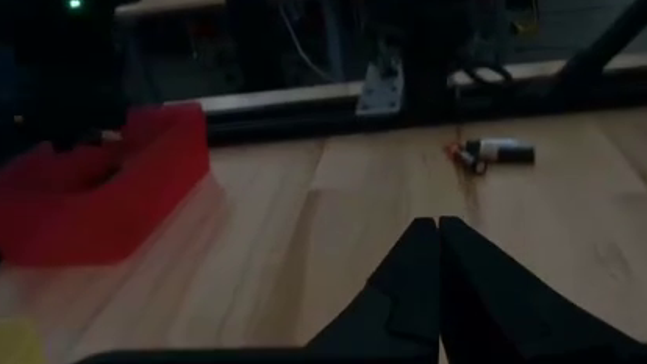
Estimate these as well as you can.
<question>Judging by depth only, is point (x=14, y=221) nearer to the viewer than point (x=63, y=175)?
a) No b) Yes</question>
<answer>b)</answer>
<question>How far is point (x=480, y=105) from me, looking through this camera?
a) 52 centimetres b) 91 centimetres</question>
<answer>a)</answer>
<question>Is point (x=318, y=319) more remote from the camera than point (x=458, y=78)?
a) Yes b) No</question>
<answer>b)</answer>
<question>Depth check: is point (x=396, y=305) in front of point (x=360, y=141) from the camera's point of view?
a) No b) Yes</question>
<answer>b)</answer>
